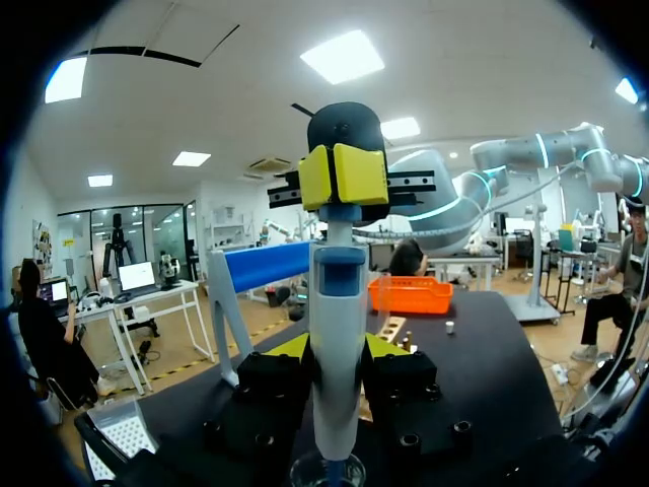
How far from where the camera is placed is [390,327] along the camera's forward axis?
41.7 cm

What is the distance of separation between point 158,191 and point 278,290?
16.060 ft

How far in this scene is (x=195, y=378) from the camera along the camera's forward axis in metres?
0.34

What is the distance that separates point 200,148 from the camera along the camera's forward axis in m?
2.67

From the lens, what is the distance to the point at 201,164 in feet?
10.82

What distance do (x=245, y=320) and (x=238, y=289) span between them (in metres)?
2.69

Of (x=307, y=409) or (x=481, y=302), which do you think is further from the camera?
(x=481, y=302)

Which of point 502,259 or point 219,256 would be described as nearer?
point 219,256

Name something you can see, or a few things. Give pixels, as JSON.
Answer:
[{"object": "pipette", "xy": [337, 325]}, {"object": "beaker", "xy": [327, 473]}]

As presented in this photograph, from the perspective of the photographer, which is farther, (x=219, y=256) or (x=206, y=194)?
(x=206, y=194)

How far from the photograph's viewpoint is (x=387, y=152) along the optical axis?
3.66m

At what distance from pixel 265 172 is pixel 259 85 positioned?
9.797 ft

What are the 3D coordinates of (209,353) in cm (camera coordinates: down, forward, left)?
(91.4, 158.2, 115.2)

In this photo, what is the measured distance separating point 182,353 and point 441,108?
4268 mm

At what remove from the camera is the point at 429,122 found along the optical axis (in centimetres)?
259.8

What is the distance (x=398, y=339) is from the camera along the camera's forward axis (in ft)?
1.63

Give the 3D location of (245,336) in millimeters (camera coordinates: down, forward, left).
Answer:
(125, 291, 135)

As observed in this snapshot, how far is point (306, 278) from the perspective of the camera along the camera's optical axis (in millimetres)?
2957
